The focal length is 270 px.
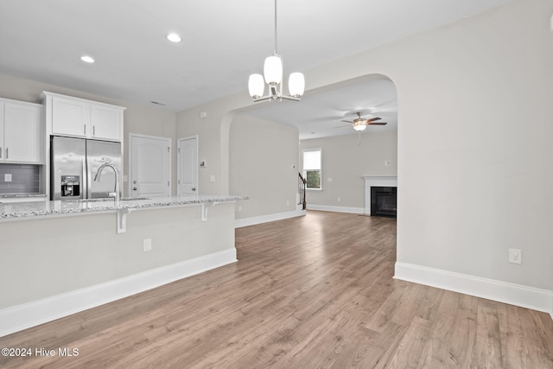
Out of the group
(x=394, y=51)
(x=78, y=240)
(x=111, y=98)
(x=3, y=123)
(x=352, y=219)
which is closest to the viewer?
(x=78, y=240)

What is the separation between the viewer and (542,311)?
2.23 m

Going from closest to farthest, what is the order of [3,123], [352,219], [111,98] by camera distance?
1. [3,123]
2. [111,98]
3. [352,219]

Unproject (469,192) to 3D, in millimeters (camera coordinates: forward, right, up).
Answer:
(2621, 1910, -77)

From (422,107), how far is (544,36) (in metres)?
1.03

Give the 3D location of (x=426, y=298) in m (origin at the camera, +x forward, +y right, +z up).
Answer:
(2.50, 1.41, -1.07)

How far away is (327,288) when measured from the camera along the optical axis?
273 centimetres

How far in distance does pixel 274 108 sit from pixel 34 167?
173 inches

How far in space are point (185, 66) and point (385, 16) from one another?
2.64m

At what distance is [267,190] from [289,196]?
1038 mm

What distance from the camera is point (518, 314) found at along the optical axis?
2182mm

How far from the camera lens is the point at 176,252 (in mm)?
3014

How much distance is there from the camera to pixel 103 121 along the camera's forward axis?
4523mm

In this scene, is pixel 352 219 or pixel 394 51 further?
pixel 352 219

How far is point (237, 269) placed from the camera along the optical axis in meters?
3.30

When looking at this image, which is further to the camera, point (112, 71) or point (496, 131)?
point (112, 71)

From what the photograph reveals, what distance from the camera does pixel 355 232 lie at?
561 cm

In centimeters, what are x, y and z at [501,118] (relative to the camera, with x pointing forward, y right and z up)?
(246, 209, 61)

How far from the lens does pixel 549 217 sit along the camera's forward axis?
2.26 meters

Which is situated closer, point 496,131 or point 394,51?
point 496,131

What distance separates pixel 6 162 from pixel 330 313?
191 inches

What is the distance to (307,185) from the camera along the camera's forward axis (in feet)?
33.6

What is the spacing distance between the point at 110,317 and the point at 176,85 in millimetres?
3653
